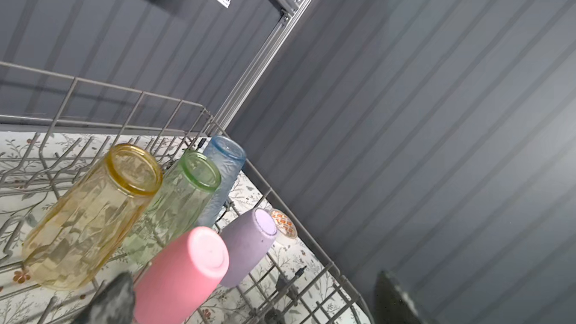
If the blue tumbler at (223,150) and the pink tumbler at (186,271) were lined up directly in front of the lens without changing how far each is from it, which would be at least partly hidden, the blue tumbler at (223,150) or the pink tumbler at (186,271)?

the blue tumbler

Which of the blue tumbler at (223,150) or the pink tumbler at (186,271) would a wiper moving downward from the image's top border reach sooner?

the blue tumbler

